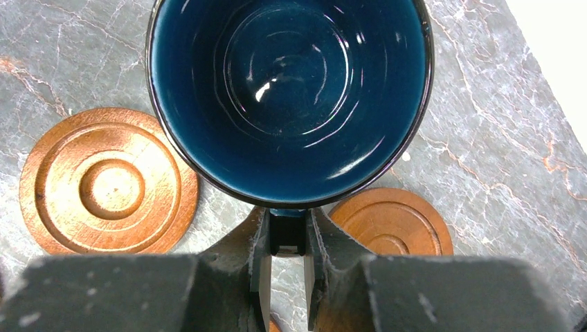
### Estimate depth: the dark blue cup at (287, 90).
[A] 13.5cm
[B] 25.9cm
A

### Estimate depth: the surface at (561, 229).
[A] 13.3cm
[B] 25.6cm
B

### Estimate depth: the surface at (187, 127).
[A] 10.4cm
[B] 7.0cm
A

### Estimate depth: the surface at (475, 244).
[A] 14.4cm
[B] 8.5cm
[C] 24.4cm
C

